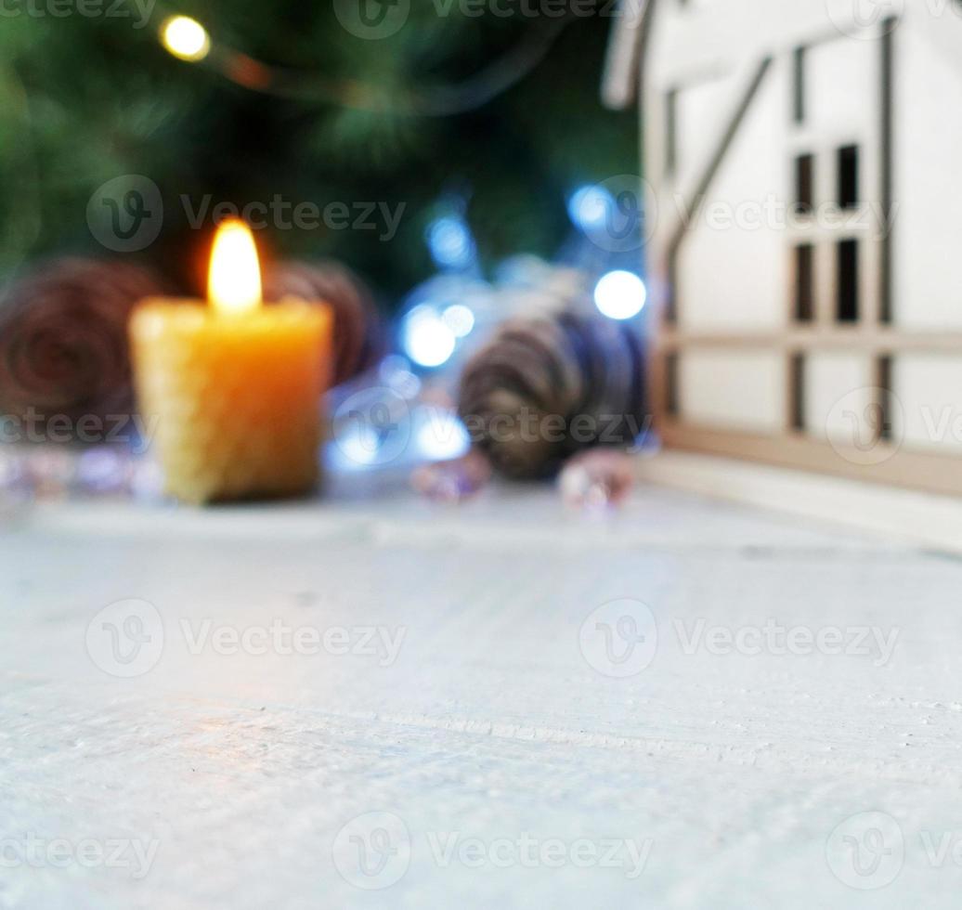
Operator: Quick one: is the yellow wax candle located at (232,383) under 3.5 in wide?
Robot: Yes.
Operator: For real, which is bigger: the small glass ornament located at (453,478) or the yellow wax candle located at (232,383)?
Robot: The yellow wax candle.
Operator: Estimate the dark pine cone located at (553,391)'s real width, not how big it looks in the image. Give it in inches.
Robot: 1.7 in.
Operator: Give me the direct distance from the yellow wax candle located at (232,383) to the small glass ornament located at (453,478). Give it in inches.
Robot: 2.1 in.
